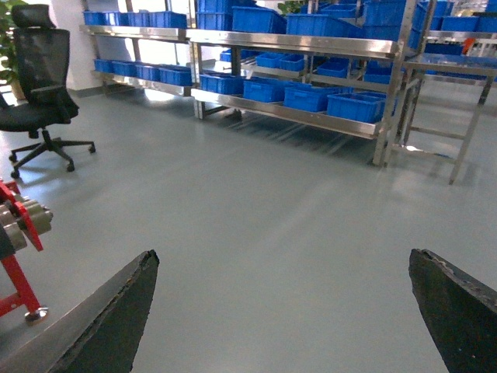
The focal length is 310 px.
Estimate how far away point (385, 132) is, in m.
2.291
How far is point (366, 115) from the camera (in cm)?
220.5
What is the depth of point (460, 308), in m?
0.080
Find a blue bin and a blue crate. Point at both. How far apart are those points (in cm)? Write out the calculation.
Blue bin: pixel (352, 106), depth ≈ 224.1 cm
Blue crate: pixel (249, 19), depth ≈ 244.5 cm
Offset across the image ≈ 105.2 cm
Depth offset = 244.5 - 224.1 = 20.4 cm
Distance = √(offset across the image² + depth offset²) = √(105.2² + 20.4²) = 107.2 cm
